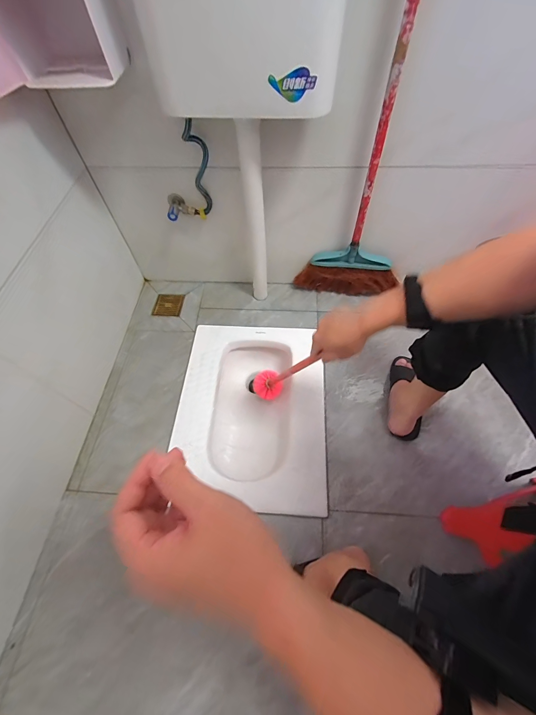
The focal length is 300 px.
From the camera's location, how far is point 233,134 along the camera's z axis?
25.40 inches

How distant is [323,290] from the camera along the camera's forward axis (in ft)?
3.432

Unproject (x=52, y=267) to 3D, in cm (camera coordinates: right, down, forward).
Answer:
(-58.1, -24.2, 80.3)

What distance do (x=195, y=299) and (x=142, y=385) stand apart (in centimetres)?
35.3

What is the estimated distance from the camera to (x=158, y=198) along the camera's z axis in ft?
2.804

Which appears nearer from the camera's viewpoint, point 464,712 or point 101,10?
point 464,712

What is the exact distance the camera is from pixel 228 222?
90.3 centimetres

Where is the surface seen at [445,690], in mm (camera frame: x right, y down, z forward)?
(102, 193, 172)

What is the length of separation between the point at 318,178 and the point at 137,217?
55.0 cm

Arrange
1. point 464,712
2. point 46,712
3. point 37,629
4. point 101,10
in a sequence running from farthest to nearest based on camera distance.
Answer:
point 37,629 → point 46,712 → point 101,10 → point 464,712

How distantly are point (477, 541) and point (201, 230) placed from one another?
3.473 feet

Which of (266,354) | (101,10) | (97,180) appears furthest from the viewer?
(266,354)

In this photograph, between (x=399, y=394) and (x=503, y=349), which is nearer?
(x=503, y=349)

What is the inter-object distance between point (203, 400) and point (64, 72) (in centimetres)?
73.5

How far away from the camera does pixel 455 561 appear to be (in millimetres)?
633

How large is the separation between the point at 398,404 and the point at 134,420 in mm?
713

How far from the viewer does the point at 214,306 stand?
1.042 metres

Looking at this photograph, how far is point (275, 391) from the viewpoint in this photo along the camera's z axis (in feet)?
3.150

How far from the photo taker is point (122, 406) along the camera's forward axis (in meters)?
0.850

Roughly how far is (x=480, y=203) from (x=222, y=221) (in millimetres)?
710

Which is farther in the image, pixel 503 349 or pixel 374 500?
pixel 374 500

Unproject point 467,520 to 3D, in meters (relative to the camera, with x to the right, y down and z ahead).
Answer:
(0.428, 0.350, 0.638)

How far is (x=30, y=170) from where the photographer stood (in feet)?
2.316
